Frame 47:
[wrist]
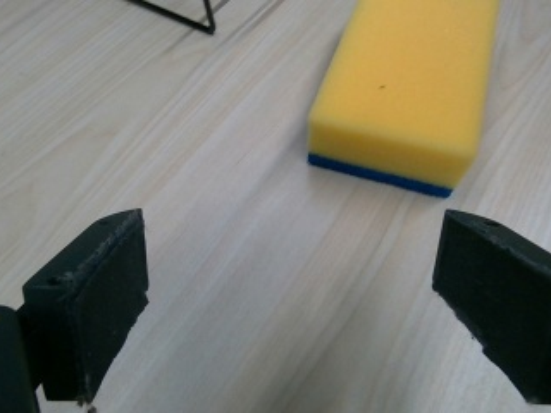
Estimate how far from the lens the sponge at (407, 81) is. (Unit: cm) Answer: 16.9
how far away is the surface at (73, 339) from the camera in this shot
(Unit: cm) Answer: 6.2
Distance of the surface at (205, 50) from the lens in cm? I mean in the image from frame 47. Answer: 24.0
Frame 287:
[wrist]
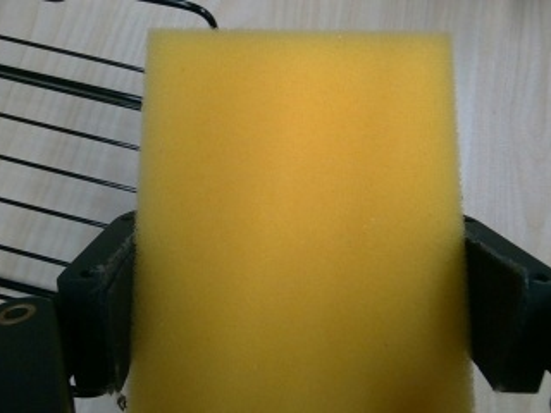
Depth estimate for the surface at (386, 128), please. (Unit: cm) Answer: 7.7
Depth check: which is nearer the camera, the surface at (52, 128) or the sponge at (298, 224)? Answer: sponge at (298, 224)
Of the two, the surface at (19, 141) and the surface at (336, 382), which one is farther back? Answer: surface at (19, 141)
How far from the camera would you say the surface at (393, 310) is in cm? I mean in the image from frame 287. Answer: 7.5
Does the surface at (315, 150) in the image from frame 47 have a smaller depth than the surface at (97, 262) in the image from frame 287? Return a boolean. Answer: false
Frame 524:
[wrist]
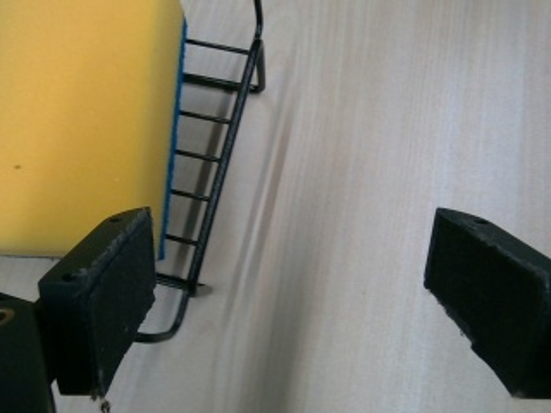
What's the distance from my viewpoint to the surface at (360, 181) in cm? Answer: 18.5
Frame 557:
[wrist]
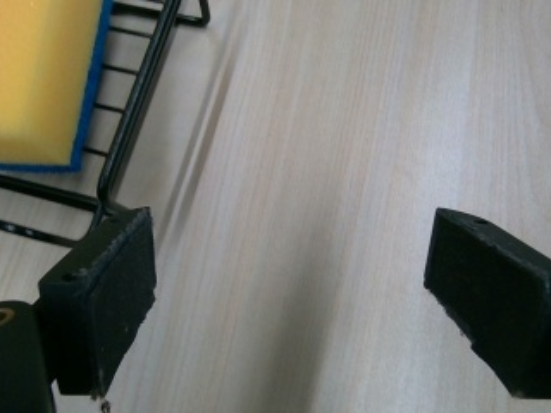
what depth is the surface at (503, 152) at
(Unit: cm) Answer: 17.4
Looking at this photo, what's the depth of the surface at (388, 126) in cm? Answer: 17.6
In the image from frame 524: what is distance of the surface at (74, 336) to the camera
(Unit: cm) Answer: 6.3
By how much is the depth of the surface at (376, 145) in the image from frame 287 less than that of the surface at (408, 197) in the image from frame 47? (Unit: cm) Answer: 10.4
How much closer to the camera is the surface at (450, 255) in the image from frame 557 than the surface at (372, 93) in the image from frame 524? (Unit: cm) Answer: 10.8
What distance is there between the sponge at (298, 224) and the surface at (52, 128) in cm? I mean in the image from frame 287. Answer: 17.3
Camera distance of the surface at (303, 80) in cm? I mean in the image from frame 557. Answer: 18.2
